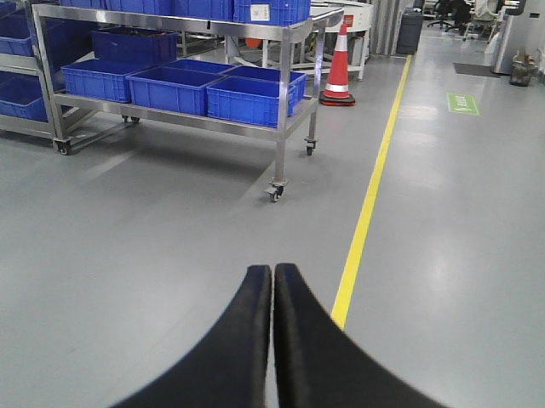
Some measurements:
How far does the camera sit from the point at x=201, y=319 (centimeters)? 146.4
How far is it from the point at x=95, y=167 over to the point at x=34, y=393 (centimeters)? 151.0
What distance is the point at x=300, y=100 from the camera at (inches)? 94.8
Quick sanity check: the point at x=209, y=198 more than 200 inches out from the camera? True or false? False.
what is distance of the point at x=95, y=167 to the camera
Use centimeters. 246.6
